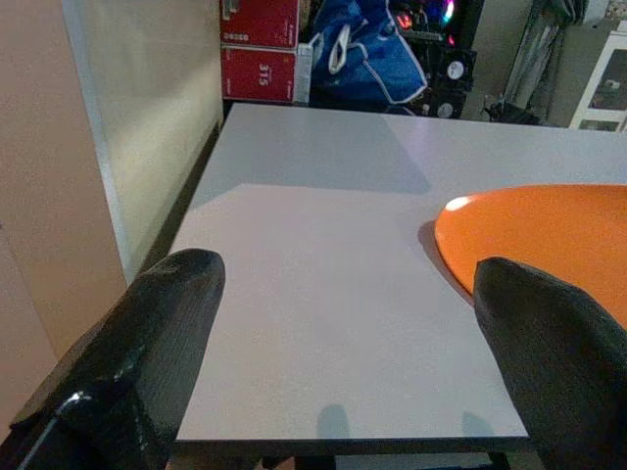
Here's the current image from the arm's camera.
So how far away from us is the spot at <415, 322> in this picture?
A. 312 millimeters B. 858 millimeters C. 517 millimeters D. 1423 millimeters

A. 312 millimeters

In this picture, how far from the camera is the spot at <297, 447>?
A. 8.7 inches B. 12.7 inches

A. 8.7 inches

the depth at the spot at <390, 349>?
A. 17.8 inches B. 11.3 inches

B. 11.3 inches

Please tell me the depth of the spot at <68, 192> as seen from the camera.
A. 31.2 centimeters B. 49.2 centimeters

A. 31.2 centimeters

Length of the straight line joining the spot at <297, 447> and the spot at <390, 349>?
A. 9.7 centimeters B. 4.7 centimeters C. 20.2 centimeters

A. 9.7 centimeters

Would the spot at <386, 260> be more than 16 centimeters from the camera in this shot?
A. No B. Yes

B. Yes

